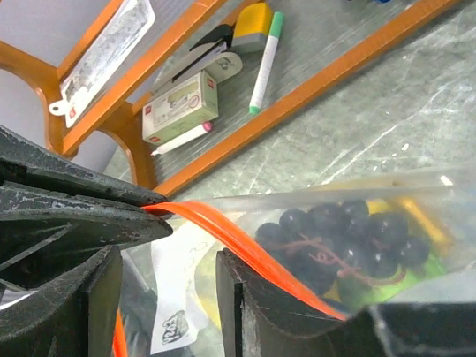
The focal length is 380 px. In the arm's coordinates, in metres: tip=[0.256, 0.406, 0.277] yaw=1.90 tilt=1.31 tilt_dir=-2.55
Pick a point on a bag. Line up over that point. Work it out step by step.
Bag: at (429, 235)
Spot straight below the gripper: (387, 301)
Offset right in the picture ≈ 0.040 m
Offset up in the picture ≈ 0.051 m
Picture right, in the arm's axes = (cos(yaw), sin(yaw)) = (cos(1.90), sin(1.90)) = (-0.323, 0.946)
Picture up, in the arm's axes = (-sin(yaw), cos(yaw)) = (-0.946, -0.323)
Move = offset right · picture right + offset up · picture up = 0.040 · (-0.323, 0.946) + 0.051 · (-0.946, -0.323) = (-0.061, 0.021) m
Target = tip + move = (0.256, 0.406) + (-0.061, 0.021) = (0.195, 0.427) m
Distance to move = √((-0.061)² + 0.021²) = 0.065 m
Lined up to begin with (within 0.02 m)? 0.065 ≥ 0.02, so no
